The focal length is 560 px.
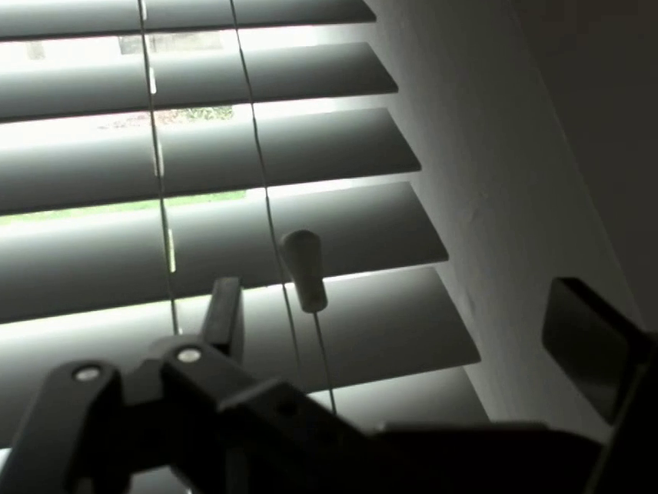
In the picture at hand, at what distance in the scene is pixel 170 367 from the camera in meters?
0.110

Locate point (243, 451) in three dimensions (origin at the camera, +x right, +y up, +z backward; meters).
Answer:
(-0.014, -0.034, -0.093)

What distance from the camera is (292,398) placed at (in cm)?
9.5

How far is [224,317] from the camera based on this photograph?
0.132 meters

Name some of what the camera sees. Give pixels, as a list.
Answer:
- pale cord tassel (306, 272)

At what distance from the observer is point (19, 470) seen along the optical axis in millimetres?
82

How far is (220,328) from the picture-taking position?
12.7 cm

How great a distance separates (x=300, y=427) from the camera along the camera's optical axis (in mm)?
87

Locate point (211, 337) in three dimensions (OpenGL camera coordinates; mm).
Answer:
(-26, -20, -124)

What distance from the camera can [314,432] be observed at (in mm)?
87

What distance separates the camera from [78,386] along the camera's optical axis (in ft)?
0.329
